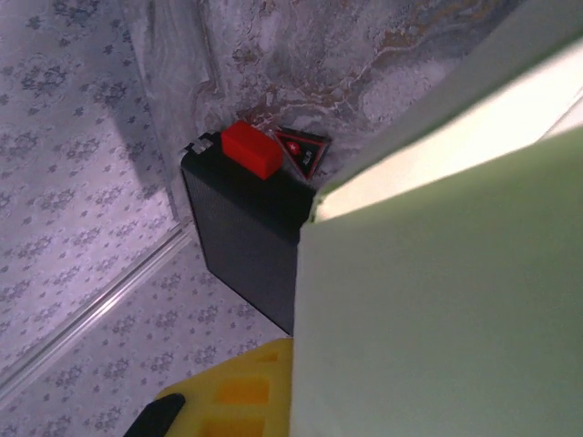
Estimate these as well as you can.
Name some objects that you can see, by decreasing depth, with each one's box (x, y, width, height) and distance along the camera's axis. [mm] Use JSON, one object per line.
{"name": "black box", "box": [181, 134, 134, 200], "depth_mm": 384}
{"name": "red block", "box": [221, 121, 63, 58], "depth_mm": 361}
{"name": "black red triangle", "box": [275, 127, 56, 52], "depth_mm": 334}

